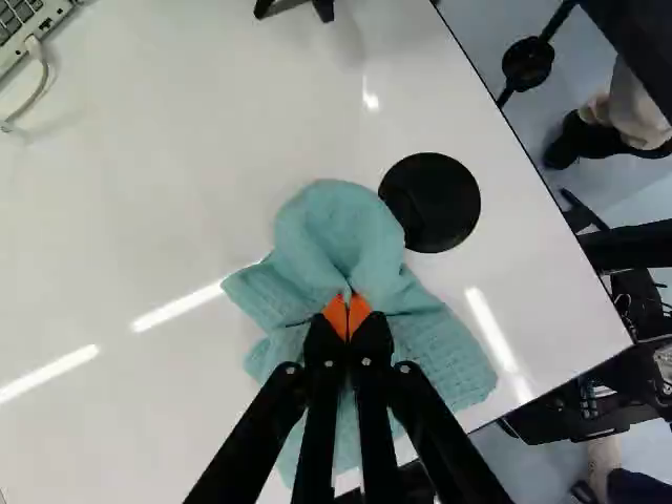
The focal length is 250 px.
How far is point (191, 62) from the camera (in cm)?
24.2
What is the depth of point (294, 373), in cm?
12.4
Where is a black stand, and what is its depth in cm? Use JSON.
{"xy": [236, 473], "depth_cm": 8.3}
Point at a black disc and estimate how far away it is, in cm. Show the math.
Position in the image: (427, 189)
Opposite edges: (410, 156), (457, 244)
Size in the image = sqrt((457 - 410)**2 + (244 - 156)**2) = 100 px
Physical size ~ 8.8 cm
Distance = focal length * physical size / size in the image = 250 * 8.8 / 100 = 22.0 cm
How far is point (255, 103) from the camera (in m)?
0.236
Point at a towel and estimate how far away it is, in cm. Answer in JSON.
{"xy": [339, 238], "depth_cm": 20.9}
